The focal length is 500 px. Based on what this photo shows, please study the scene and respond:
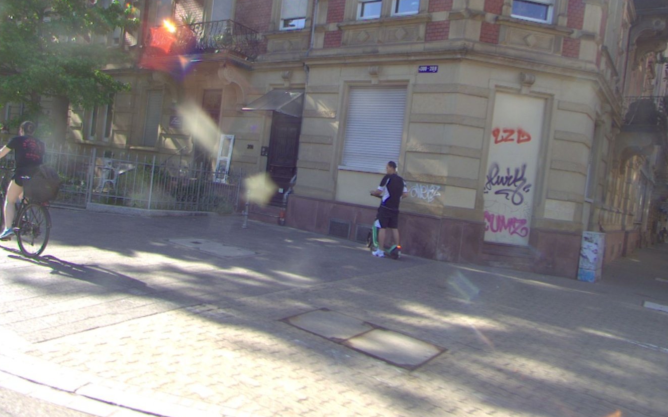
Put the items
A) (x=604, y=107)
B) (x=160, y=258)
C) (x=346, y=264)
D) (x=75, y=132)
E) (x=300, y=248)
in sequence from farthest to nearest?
(x=75, y=132)
(x=604, y=107)
(x=300, y=248)
(x=346, y=264)
(x=160, y=258)

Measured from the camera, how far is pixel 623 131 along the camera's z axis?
16.4 metres

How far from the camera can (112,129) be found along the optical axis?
1775cm

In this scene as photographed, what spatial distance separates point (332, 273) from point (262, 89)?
25.3 feet

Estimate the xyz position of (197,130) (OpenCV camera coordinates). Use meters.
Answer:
(-4.34, -2.37, 15.51)

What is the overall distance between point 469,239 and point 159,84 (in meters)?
10.5

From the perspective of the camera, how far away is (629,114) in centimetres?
1640

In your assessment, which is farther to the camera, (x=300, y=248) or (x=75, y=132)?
(x=75, y=132)

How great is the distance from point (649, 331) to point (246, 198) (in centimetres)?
986

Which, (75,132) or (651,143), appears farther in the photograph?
(75,132)

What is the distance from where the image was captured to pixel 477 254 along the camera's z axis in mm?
10597

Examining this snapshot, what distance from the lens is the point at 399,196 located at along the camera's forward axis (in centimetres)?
1000

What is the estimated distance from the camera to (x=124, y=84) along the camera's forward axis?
17.4 meters

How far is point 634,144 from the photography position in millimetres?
16411

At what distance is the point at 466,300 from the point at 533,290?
6.84ft

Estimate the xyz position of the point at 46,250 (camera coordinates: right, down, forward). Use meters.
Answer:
(-4.02, 0.57, 6.80)

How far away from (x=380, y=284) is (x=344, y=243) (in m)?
3.76

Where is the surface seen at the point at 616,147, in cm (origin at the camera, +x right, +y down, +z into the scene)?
(927, -194, 1660)

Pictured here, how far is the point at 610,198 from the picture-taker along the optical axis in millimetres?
17099

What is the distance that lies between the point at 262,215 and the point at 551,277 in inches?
275

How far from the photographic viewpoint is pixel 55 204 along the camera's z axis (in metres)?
6.23

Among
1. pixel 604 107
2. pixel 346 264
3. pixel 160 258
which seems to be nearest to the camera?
pixel 160 258

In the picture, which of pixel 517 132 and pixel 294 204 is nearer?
pixel 517 132
